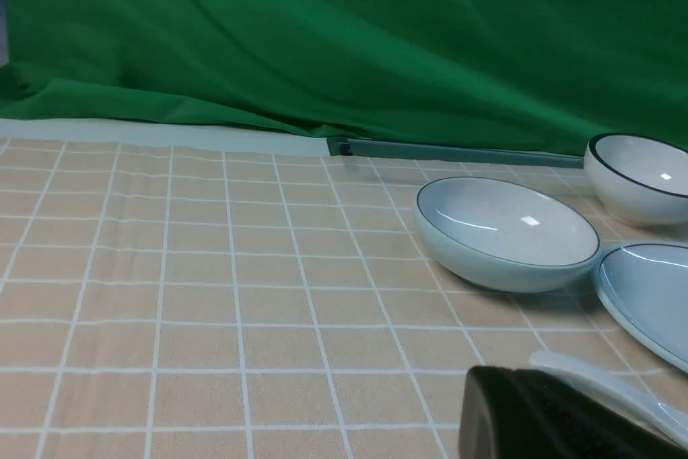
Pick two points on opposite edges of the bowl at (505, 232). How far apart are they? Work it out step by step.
Physical span ≈ 12.3 cm
Opposite edges: (414, 216), (601, 258)
Apparent span = √((601 − 414)² + (258 − 216)²) = 192 px
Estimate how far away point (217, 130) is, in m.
0.624
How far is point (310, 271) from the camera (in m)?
0.426
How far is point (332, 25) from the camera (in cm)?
60.2
